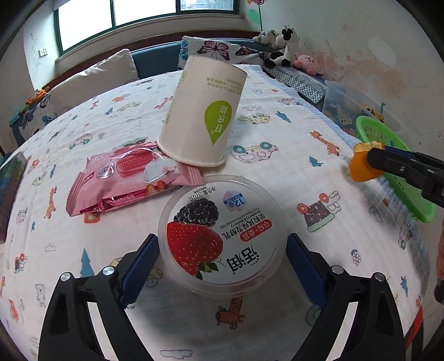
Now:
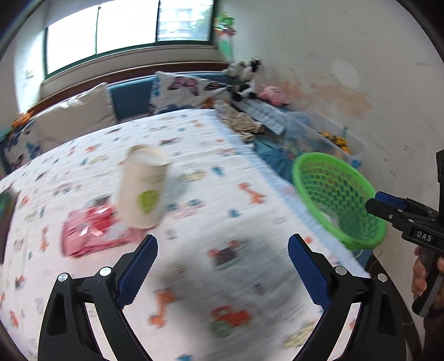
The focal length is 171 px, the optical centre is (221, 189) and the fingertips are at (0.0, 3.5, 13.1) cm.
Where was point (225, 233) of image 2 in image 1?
[311, 184]
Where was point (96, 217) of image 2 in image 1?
[128, 154]
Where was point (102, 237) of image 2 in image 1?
[136, 180]
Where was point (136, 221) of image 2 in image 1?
[196, 155]
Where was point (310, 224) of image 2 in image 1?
[385, 186]
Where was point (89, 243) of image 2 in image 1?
[113, 192]
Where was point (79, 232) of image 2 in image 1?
[97, 178]
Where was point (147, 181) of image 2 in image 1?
[221, 86]
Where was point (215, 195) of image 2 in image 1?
[288, 140]
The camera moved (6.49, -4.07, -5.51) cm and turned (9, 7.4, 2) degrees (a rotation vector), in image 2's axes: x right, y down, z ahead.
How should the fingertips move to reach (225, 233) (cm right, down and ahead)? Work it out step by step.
Same point in image 1: (311, 184)
Lens distortion: too large to triangulate
Estimated depth ≈ 21.8 cm
Right of the camera ≈ 0.5 cm
Down from the camera ≈ 5.8 cm
From the fingertips = (right, down, depth) - fingertips = (0.5, 5.8, 21.8) - (0.0, 3.5, 13.1) = (0.5, 2.3, 8.7) cm
Would closing now pinch that exact spot? no
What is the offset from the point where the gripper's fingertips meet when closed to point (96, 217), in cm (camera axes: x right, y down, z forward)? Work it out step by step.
Same point in image 1: (128, 154)
Lens distortion: too large to triangulate
Estimated depth ≈ 17.3 cm
Right of the camera ≈ -15.8 cm
Down from the camera ≈ 3.6 cm
From the fingertips = (right, down, depth) - fingertips = (-15.8, 3.6, 17.3) - (0.0, 3.5, 13.1) = (-15.8, 0.1, 4.2) cm
Would closing now pinch that exact spot? no
